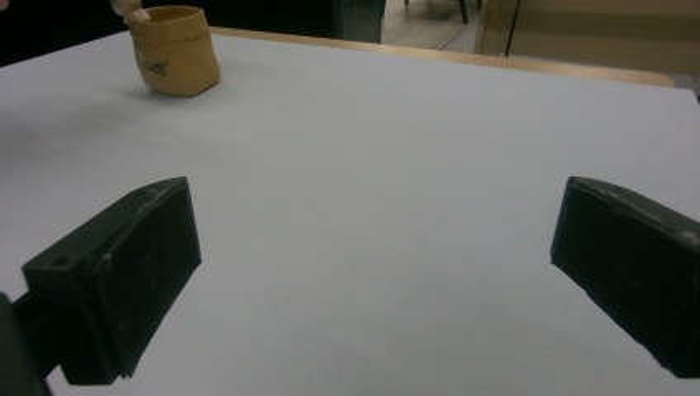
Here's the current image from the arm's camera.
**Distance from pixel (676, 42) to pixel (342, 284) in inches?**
Approximately 63.3 inches.

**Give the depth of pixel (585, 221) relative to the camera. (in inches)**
Maybe 3.1 inches.

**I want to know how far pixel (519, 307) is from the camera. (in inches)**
6.7 inches or so.

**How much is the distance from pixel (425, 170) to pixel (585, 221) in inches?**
Approximately 7.3 inches.

